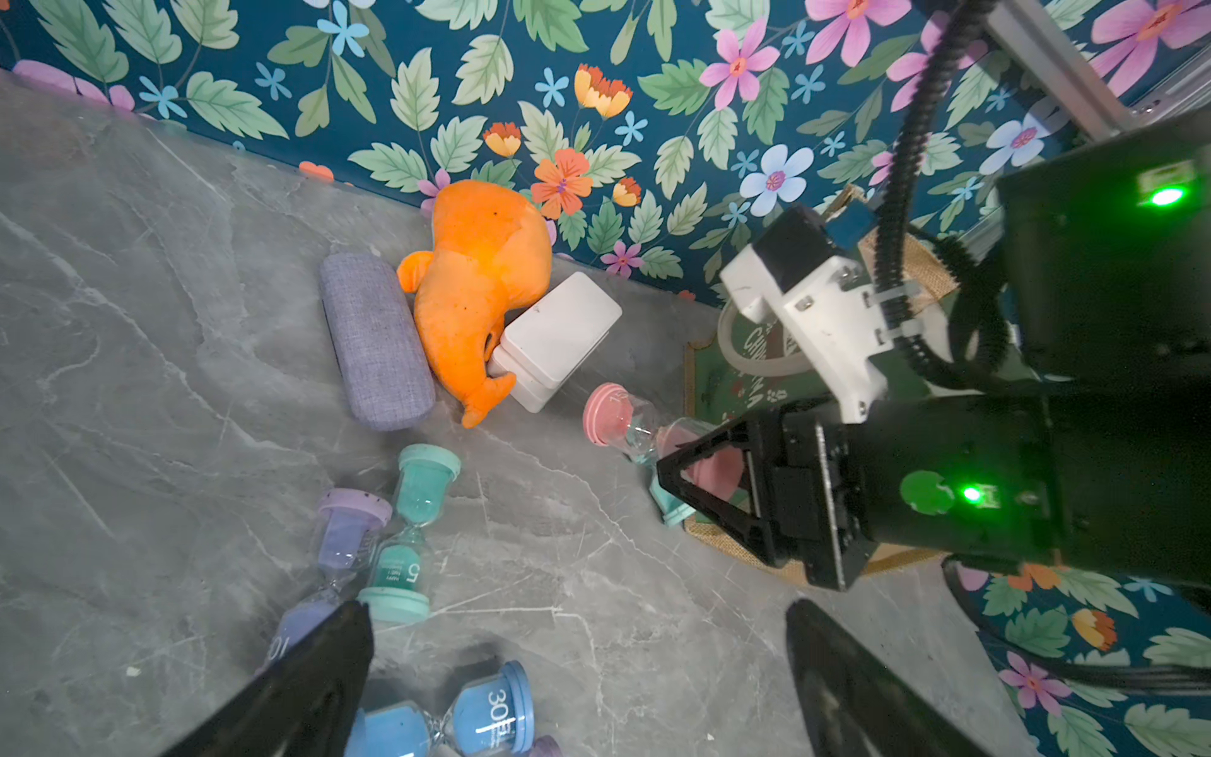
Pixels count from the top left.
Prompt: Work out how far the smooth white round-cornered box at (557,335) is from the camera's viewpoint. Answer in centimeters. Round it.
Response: about 39 centimeters

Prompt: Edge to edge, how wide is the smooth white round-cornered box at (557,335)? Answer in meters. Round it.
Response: about 0.07 meters

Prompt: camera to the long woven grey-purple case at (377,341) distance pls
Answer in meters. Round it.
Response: about 0.32 meters

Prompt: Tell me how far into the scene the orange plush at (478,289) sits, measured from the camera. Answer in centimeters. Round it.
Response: about 36 centimeters

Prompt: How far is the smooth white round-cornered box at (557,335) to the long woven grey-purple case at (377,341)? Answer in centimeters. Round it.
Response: about 15 centimeters

